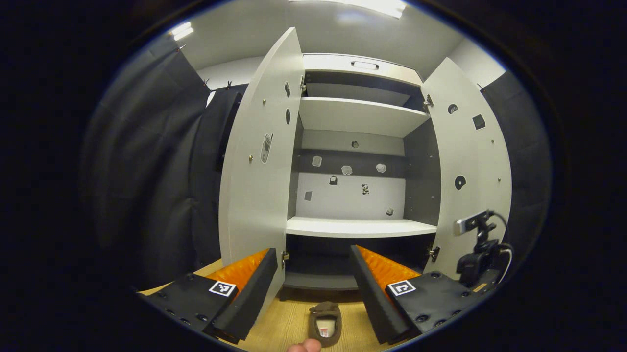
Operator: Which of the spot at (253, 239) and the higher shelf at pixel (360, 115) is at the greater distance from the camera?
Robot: The higher shelf at pixel (360, 115)
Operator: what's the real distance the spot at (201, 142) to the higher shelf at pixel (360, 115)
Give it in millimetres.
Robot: 928mm
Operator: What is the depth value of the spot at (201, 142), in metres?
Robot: 0.786m
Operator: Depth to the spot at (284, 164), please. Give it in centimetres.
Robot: 36.1cm
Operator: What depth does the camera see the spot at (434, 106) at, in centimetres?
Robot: 36.2cm
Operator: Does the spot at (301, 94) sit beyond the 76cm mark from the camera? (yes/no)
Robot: No
